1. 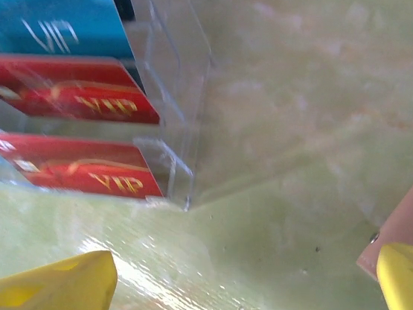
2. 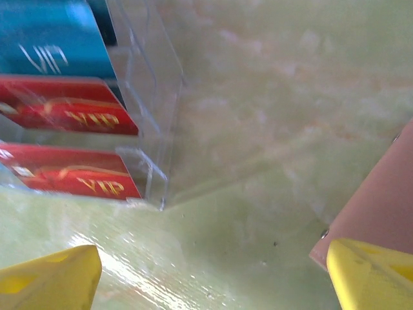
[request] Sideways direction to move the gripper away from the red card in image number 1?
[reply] Right.
